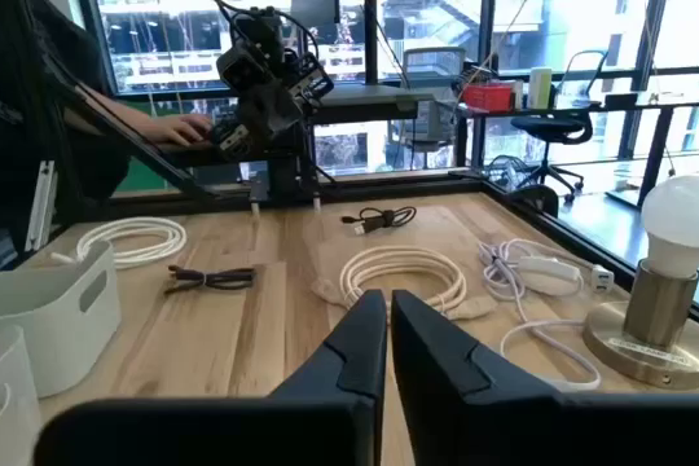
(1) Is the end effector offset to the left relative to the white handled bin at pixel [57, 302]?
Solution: no
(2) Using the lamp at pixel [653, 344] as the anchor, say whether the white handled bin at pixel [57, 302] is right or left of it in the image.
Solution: left
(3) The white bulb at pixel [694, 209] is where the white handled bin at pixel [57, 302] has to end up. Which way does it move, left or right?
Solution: right
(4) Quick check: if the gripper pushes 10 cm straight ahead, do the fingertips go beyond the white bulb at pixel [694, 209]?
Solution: no
